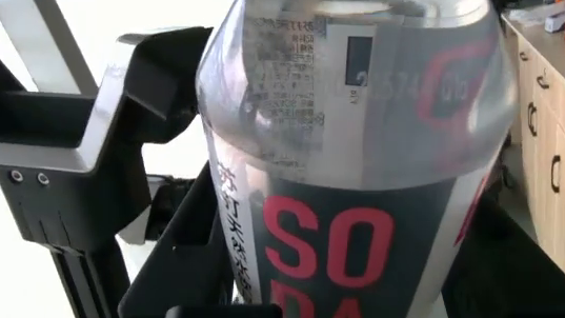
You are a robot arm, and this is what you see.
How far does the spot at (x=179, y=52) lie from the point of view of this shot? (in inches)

about 5.8 inches

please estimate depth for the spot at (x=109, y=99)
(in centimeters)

about 16.6 centimeters

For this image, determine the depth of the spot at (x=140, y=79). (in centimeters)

about 14.3 centimeters

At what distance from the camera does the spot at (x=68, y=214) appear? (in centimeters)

about 22.4 centimeters

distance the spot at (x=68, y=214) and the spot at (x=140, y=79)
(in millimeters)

about 133 millimeters

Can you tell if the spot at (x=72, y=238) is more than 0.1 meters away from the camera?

yes

